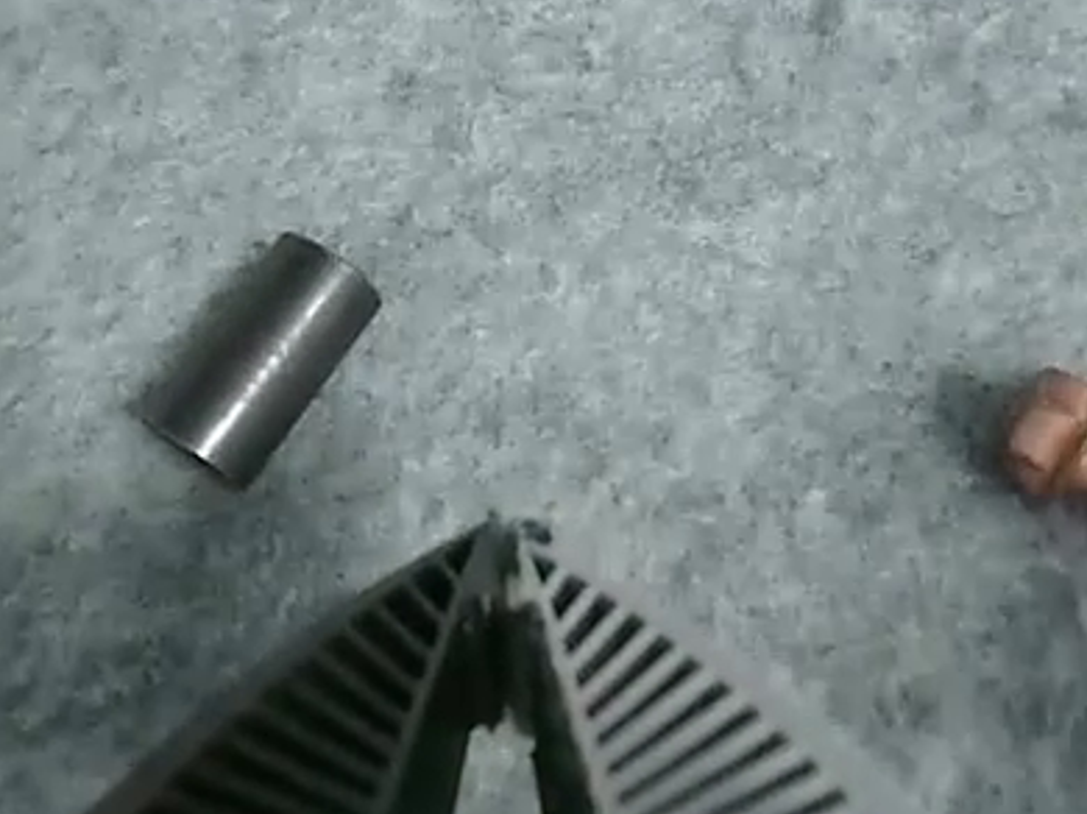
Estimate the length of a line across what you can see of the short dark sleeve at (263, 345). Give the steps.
Physical size ~ 3.4 cm
Opposite edges: (184, 452), (333, 251)
Size in pixels = sqrt((333 - 184)**2 + (452 - 251)**2) = 250 px
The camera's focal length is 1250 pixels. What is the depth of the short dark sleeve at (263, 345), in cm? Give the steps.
Depth = focal length * physical size / size in pixels = 1250 * 3.4 / 250 = 17.0 cm
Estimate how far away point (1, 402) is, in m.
0.187
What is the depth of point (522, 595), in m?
0.114
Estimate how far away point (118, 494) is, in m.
0.180
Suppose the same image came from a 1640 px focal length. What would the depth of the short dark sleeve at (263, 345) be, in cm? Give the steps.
Depth = focal length * physical size / size in pixels = 1640 * 3.4 / 250 = 22.3 cm
